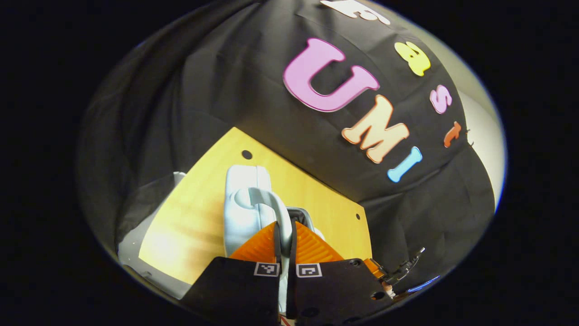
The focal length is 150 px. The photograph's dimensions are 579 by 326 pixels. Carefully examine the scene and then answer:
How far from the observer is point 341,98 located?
473mm

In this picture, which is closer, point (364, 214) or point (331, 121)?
point (331, 121)

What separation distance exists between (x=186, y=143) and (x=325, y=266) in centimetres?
95.6

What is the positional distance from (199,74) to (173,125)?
0.37 meters

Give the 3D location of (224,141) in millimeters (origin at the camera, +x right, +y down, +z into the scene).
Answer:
(-288, -121, 588)

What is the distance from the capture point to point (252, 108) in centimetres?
58.1

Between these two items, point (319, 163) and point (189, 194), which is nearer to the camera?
point (189, 194)

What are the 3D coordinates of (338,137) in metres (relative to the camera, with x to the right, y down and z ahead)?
(0.221, -0.141, 0.611)

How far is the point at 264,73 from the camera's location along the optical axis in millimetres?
444

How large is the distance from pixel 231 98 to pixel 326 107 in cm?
41.6

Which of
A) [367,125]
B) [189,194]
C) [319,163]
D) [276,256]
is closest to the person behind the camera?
[276,256]

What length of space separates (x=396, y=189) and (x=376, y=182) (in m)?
0.22

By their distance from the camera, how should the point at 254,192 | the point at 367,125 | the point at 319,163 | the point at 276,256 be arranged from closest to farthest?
the point at 276,256
the point at 254,192
the point at 367,125
the point at 319,163

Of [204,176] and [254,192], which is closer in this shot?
[254,192]

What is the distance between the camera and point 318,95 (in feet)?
1.59

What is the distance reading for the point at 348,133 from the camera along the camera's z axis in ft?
1.92

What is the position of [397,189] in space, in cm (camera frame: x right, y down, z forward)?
(78.3, 20.0, 82.2)

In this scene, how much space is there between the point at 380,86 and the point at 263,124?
542 mm

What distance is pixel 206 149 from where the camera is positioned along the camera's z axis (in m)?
0.79

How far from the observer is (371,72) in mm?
362

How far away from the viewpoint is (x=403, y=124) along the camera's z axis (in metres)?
0.48

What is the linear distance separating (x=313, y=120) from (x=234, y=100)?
36.8cm

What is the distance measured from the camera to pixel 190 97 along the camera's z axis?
20.00 inches
